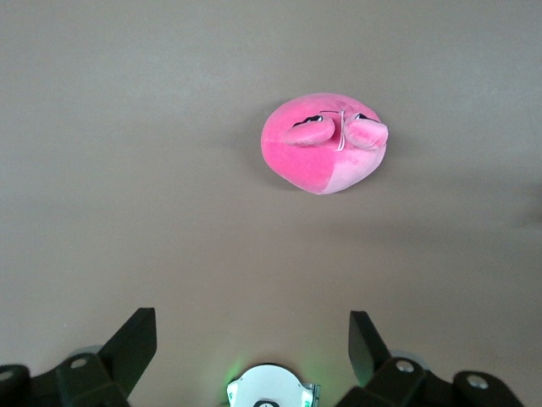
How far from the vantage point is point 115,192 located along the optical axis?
2.073 feet

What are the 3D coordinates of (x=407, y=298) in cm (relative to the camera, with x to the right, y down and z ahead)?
(25.8, 17.6, 62.7)

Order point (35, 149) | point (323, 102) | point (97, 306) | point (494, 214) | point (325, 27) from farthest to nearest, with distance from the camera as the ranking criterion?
point (97, 306) > point (35, 149) > point (494, 214) > point (325, 27) > point (323, 102)

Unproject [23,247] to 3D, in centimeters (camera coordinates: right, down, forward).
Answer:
(-52.5, 8.4, 68.3)

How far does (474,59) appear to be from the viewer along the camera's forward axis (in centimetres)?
51.5

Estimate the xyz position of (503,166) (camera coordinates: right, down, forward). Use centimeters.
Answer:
(39.0, -6.9, 55.1)

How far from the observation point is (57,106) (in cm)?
60.0

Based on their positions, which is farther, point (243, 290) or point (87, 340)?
point (87, 340)

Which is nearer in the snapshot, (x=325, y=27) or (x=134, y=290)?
(x=325, y=27)

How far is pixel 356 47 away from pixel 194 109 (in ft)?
0.96

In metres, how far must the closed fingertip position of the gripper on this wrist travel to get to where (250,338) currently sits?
0.56

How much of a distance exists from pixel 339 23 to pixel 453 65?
19.5 cm

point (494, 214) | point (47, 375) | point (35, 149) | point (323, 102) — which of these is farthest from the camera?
point (35, 149)

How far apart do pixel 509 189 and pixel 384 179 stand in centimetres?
21.1

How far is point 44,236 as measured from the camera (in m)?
0.67

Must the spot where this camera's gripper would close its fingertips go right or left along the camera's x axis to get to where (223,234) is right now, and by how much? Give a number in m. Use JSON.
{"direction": "left", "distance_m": 0.085}

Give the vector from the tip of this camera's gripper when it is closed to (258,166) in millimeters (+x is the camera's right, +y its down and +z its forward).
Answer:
(-16, -135, 428)

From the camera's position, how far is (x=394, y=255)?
23.95 inches

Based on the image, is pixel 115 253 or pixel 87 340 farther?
pixel 87 340

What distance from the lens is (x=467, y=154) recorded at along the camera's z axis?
1.810 ft

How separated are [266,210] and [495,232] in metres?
0.41

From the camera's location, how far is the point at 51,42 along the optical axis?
1.876ft

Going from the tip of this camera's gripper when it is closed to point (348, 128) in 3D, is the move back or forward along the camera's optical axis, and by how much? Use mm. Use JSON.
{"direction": "forward", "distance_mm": 223}

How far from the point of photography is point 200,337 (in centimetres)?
69.8

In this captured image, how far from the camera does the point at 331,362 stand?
682 mm

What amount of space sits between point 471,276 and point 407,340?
0.573 ft

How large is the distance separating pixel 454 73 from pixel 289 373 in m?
0.65
